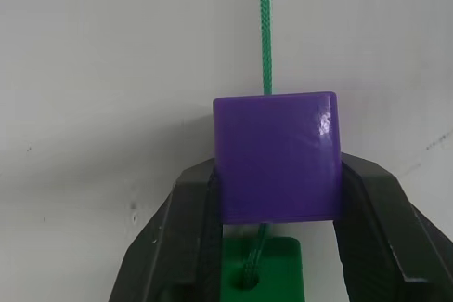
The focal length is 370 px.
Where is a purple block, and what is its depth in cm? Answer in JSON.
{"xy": [276, 155], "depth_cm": 8.3}
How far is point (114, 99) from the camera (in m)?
0.111
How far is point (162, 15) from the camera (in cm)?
10.6
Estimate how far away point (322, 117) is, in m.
0.084
